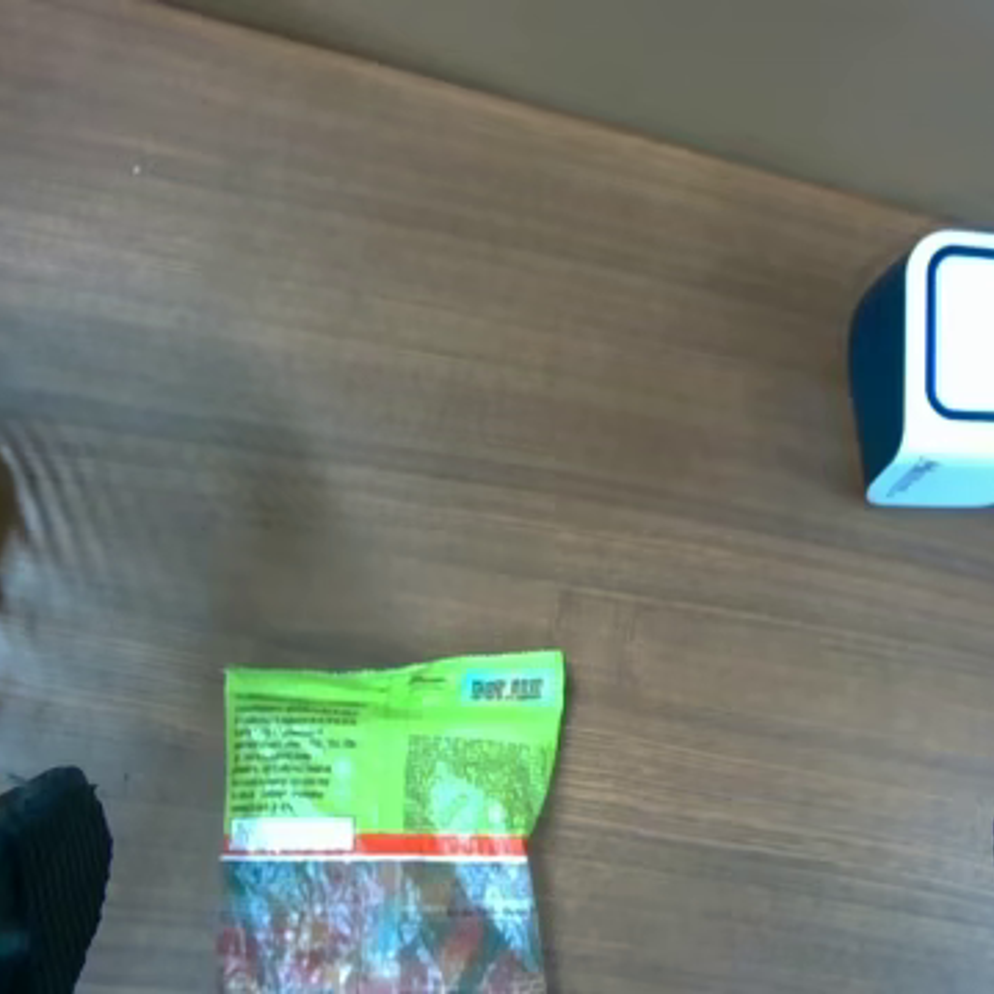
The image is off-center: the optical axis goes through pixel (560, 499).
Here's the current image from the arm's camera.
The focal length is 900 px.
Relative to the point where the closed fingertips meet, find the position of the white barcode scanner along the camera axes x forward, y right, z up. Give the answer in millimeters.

[332, 195, 115]

